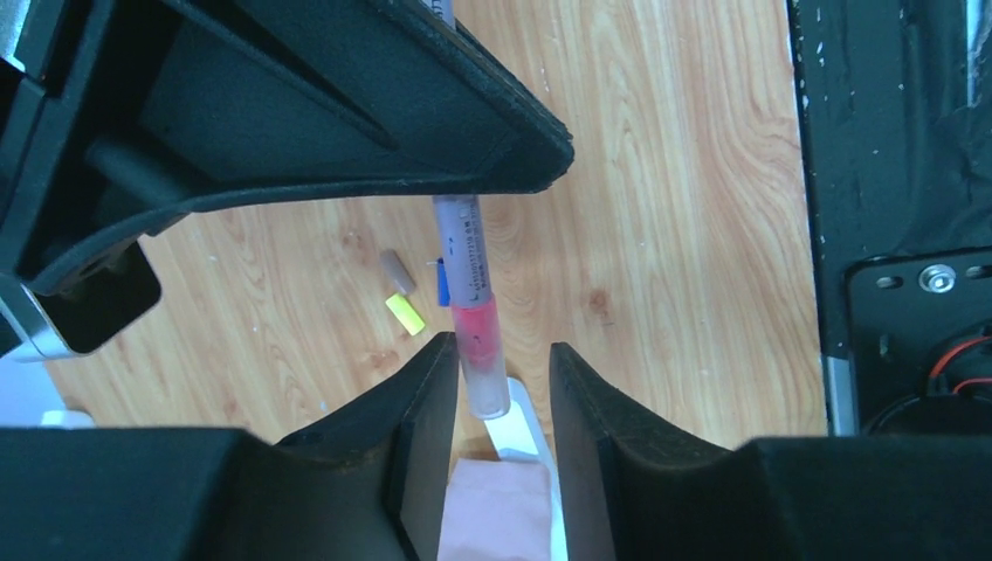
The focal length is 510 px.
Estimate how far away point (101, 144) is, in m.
0.10
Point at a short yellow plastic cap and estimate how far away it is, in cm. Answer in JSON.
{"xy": [405, 313], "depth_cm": 34.5}
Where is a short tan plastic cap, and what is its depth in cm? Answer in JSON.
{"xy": [397, 271], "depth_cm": 34.2}
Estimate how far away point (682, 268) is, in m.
0.28
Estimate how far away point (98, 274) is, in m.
0.15
